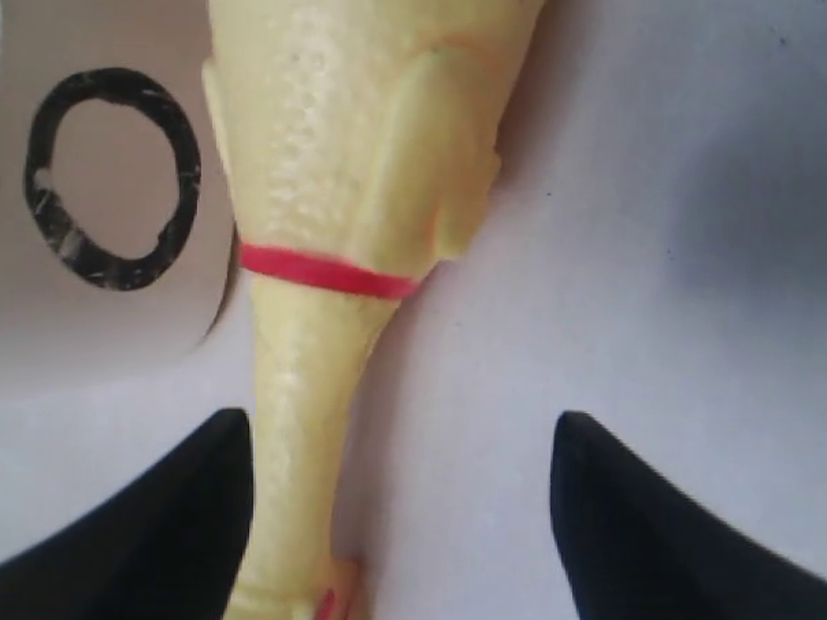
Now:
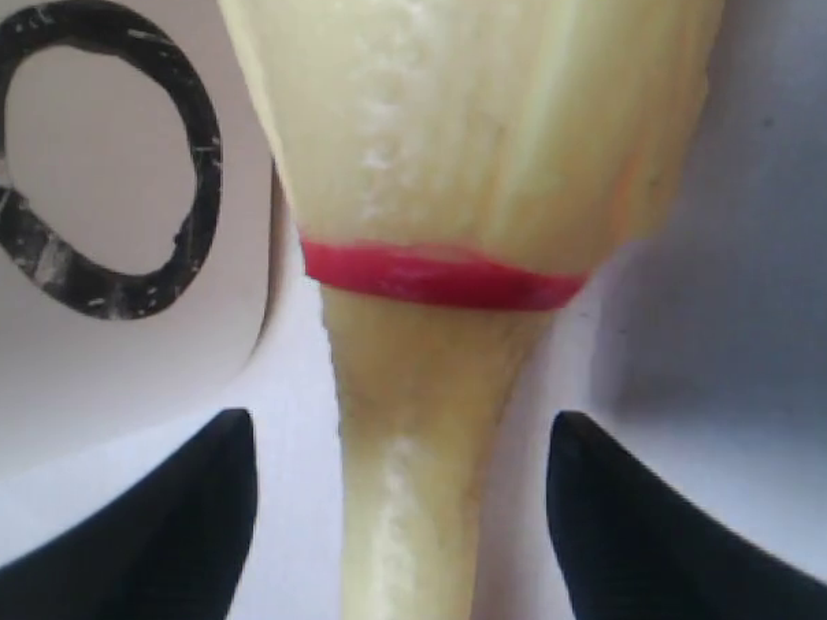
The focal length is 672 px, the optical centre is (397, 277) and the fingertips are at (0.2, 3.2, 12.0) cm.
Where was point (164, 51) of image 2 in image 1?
[166, 104]
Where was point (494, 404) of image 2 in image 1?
[352, 358]
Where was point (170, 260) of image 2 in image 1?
[153, 251]
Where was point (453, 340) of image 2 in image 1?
[325, 311]
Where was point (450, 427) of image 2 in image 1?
[320, 370]
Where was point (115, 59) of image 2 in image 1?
[131, 109]
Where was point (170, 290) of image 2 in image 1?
[151, 273]
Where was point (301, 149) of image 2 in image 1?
[239, 182]
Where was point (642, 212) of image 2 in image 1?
[447, 241]
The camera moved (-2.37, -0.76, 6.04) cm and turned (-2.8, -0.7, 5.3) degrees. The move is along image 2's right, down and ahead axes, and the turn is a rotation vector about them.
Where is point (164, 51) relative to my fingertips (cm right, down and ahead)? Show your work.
In image 1: (166, 104)
Lens distortion: small
Corrected for the turn = (166, 104) rotated by (2.8, 0.7, -5.3) degrees = (156, 91)
Shift in y = 91 - 51 = 40 px
Pixels from centre = 91 - 277 = -186 px
Depth = (focal length * move down - pixels from centre * move ahead) / shift = (672 * (-0.76) - (-186) * 6.04) / 40 = (-510.72 - (-1123.44)) / 40 = 612.72 / 40 = 15.3 cm
Right of the camera = (x - centre x) * depth / focal length = (164 - 397) * 15.3 / 672 = -5.3 cm
Down from the camera = (y - centre y) * depth / focal length = (51 - 277) * 15.3 / 672 = -5.1 cm
From the fingertips = (right, down, depth) - fingertips = (-5.3, -5.1, 15.3) - (0.2, 3.2, 12.0) = (-5.5, -8.3, 3.3) cm
Would closing now pinch that exact spot? no
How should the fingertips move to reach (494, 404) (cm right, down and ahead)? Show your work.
In image 1: (352, 358)
Lens distortion: small
Corrected for the turn = (352, 358) rotated by (2.8, 0.7, -5.3) degrees = (367, 328)
Shift in x = 367 - 494 = -127 px
Pixels from centre = 367 - 397 = -30 px
Depth = (focal length * move right - pixels from centre * move ahead) / shift = (672 * (-2.37) - (-30) * 6.04) / (-127) = (-1592.64 - (-181.2)) / (-127) = -1411.44 / (-127) = 11.1 cm
Right of the camera = (x - centre x) * depth / focal length = (494 - 397) * 11.1 / 672 = 1.6 cm
Down from the camera = (y - centre y) * depth / focal length = (404 - 277) * 11.1 / 672 = 2.1 cm
From the fingertips = (right, down, depth) - fingertips = (1.6, 2.1, 11.1) - (0.2, 3.2, 12.0) = (1.4, -1.1, -0.9) cm
Would closing now pinch that exact spot? maybe
